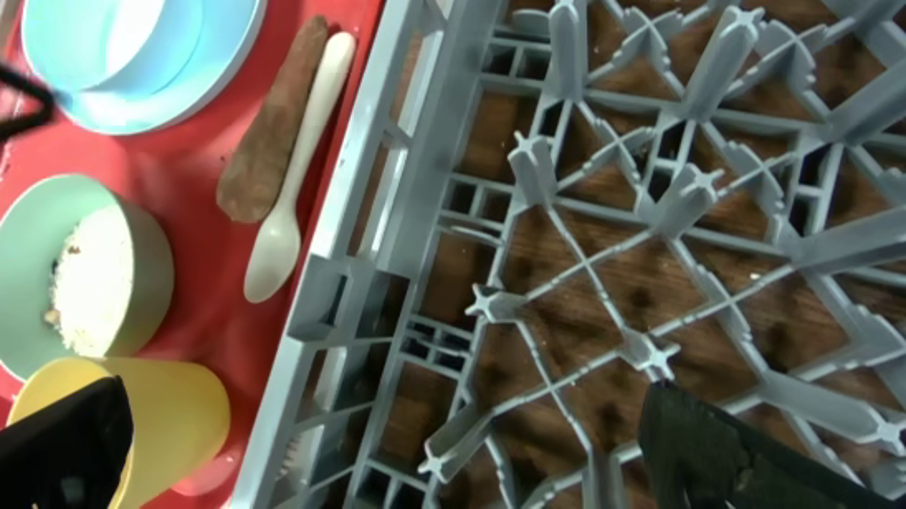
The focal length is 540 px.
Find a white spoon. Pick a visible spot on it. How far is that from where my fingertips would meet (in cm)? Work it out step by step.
Where the fingertips would meet: at (383, 407), depth ≈ 9.5 cm
White spoon: at (278, 245), depth ≈ 29.3 cm
Ahead = object depth − fingertip depth = 29.3 − 9.5 = 19.8 cm
Right of the fingertips ≈ -5.8 cm
Down from the fingertips ≈ -1.6 cm
Straight-line distance = √(ahead² + right² + down²) = √(19.8² + (-5.8)² + (-1.6)²) = 20.7 cm
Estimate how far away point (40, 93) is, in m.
0.251
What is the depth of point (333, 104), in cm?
29.8
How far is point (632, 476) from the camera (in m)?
0.221
